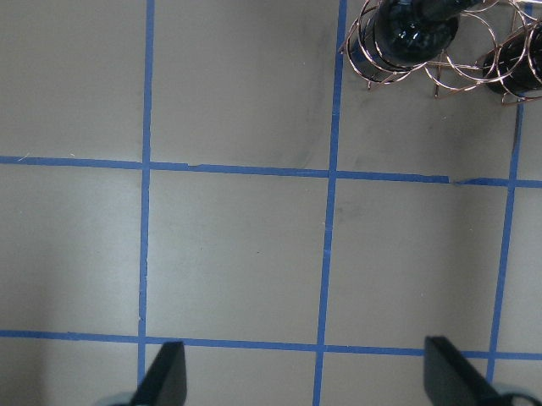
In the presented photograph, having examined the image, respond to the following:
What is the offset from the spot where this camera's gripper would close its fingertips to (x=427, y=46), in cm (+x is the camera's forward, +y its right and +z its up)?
(17.5, 11.9, 19.3)

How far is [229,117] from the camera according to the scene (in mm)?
507

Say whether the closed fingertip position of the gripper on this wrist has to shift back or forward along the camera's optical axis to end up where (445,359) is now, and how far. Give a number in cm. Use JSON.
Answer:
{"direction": "back", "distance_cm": 3.2}

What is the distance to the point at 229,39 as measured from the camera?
49.7 centimetres

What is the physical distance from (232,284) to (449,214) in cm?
30.5

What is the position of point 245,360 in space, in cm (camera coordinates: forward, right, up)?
(54.0, -4.3, -22.2)

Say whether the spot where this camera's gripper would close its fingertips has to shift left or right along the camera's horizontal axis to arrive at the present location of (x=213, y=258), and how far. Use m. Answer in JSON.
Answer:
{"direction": "left", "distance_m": 0.094}

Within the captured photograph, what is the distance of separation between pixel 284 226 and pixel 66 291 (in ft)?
1.016

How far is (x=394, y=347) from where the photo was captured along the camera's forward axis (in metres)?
0.538

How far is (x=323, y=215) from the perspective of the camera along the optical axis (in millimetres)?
520

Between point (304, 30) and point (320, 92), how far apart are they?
0.081m

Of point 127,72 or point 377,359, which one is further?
point 377,359

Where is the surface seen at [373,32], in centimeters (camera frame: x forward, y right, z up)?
(36.1, 9.0, 15.5)

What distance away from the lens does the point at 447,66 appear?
1.636 ft

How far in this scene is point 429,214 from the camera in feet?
1.705

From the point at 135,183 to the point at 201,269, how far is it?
0.143 m

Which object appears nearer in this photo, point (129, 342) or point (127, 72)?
point (127, 72)

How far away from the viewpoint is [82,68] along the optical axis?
1.641 ft

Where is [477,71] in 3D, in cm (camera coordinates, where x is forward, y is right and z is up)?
(49.9, 25.7, 16.5)

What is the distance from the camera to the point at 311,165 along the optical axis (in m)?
0.513

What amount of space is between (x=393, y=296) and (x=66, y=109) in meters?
0.498

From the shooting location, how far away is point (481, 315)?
0.534 metres

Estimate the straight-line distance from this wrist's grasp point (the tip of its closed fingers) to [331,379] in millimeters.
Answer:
432

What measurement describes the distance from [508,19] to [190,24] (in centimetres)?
40.3
